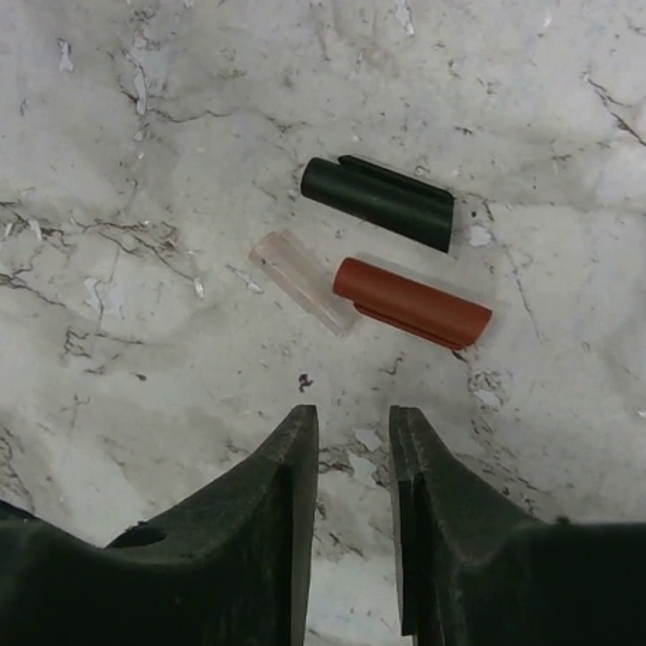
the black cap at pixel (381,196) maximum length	4.1 centimetres
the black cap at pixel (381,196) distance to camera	15.7 centimetres
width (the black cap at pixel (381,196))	1.4 centimetres
